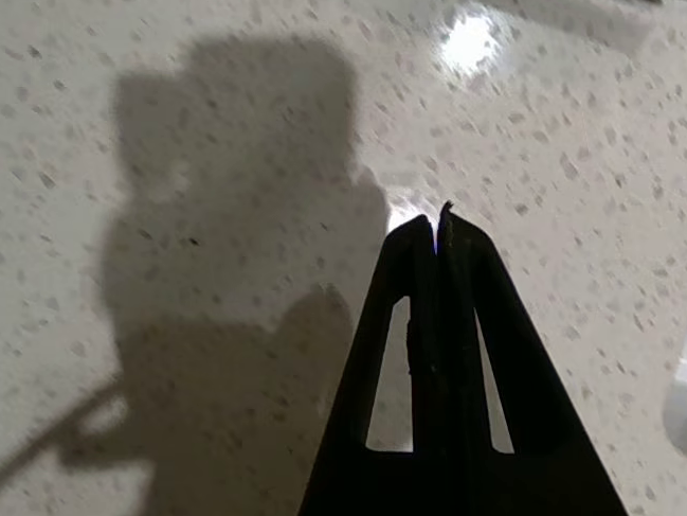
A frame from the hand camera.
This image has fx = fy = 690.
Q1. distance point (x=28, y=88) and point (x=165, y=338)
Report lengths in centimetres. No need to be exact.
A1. 8 centimetres

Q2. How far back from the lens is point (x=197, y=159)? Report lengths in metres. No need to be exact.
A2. 0.21 metres

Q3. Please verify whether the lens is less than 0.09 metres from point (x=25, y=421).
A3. no

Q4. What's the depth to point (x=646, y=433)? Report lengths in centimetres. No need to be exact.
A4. 22 centimetres

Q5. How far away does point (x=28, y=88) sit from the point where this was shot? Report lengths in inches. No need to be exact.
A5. 8 inches

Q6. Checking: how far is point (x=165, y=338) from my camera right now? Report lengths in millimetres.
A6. 215 millimetres

